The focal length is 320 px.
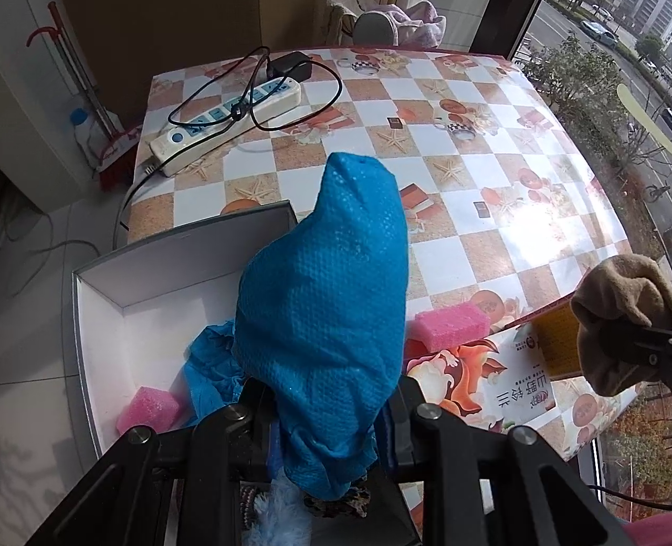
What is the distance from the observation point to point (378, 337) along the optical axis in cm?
7.6

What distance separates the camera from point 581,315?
0.413ft

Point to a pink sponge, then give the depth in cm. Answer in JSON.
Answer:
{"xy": [451, 326], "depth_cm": 29.0}

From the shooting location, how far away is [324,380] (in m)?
0.08

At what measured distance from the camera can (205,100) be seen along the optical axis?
0.43m

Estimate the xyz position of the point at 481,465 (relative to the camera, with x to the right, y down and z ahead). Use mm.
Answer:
(37, 49, 65)

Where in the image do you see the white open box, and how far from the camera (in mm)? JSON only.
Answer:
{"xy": [139, 279], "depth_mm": 266}

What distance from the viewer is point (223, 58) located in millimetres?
761

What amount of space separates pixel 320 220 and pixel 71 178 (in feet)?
4.15

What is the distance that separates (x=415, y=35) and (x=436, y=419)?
87.4 cm

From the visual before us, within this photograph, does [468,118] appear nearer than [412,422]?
No

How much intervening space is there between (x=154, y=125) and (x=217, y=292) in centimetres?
30.2

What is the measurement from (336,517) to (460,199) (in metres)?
0.40

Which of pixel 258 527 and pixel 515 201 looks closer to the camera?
pixel 258 527

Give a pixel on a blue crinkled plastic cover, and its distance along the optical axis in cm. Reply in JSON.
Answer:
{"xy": [325, 311], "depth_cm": 7.3}

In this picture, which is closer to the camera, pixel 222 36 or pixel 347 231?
pixel 347 231

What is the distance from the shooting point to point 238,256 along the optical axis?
0.30 m

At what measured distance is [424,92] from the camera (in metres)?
0.48

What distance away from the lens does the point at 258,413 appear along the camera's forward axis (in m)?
0.08

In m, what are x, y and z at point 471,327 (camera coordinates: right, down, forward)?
(0.130, 0.053, 0.289)
